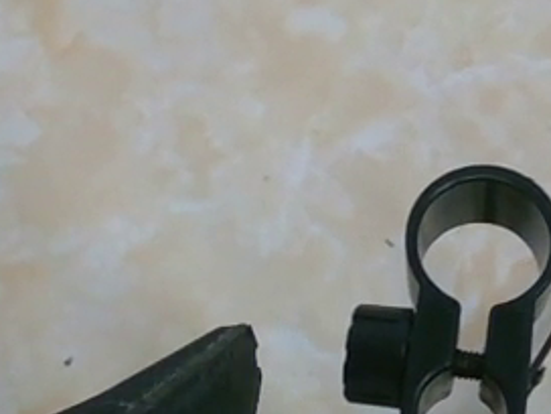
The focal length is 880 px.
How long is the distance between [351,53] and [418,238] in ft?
0.746

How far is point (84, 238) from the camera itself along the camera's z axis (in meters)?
0.370

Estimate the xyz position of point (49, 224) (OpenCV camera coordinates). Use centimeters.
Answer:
(-8.5, 0.7, 37.4)

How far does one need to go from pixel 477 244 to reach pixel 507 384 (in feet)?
0.653

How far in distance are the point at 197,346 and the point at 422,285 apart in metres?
0.038

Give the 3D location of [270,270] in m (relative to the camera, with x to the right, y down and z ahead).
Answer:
(0.000, 0.025, 0.351)

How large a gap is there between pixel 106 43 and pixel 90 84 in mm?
19

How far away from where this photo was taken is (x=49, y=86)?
0.393 metres

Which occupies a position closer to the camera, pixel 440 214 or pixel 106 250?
pixel 440 214

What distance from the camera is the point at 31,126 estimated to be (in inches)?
15.30

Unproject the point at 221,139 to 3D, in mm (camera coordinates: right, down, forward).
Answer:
(-19, -27, 372)

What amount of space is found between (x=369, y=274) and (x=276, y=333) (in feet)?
0.137

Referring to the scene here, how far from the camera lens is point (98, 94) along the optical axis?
38.8 cm

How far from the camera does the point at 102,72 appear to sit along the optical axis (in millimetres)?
391

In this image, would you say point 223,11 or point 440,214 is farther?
point 223,11

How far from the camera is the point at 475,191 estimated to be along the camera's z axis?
0.515 feet

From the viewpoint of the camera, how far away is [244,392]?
0.489 feet

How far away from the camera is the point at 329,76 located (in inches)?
14.64

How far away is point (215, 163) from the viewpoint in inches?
14.53

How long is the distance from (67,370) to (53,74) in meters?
0.123
